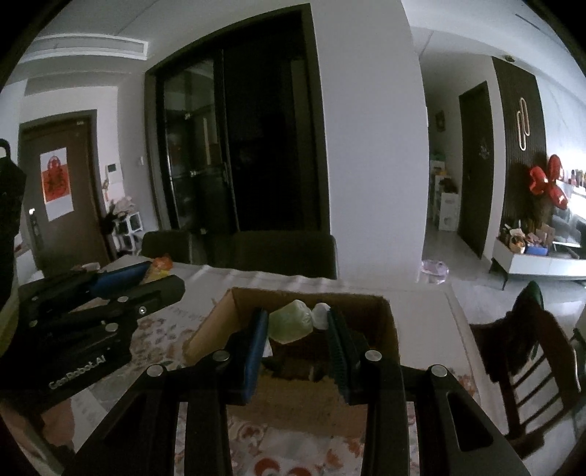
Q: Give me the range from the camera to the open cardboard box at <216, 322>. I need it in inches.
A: 11.2 in
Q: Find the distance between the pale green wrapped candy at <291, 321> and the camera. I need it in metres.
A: 0.119 m
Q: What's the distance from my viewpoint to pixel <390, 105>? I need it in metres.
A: 0.959 m
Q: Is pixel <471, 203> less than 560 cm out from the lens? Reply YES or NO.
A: YES
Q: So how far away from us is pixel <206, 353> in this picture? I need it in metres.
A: 0.249 m
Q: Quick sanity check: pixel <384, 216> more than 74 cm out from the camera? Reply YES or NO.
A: YES
